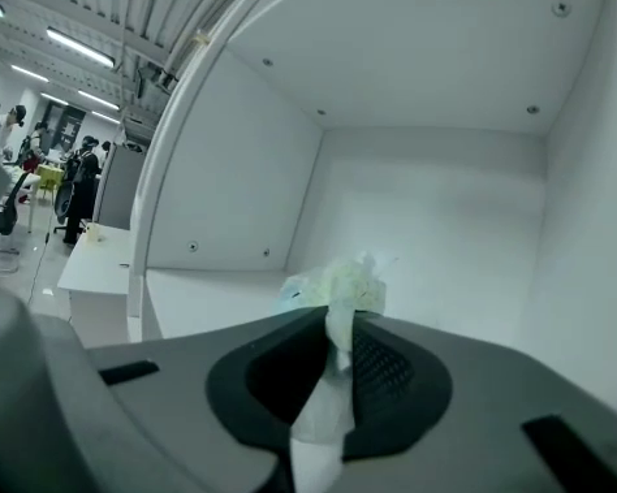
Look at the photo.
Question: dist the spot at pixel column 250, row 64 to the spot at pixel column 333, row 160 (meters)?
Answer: About 0.22 meters apart.

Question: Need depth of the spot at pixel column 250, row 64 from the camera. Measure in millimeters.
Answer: Maybe 208 millimeters.

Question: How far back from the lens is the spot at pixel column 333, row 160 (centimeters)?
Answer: Depth: 34 centimeters.

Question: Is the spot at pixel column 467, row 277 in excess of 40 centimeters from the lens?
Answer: no

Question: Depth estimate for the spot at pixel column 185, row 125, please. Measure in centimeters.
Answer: Approximately 20 centimeters.

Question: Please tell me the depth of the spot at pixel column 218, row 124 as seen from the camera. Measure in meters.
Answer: Looks like 0.22 meters.

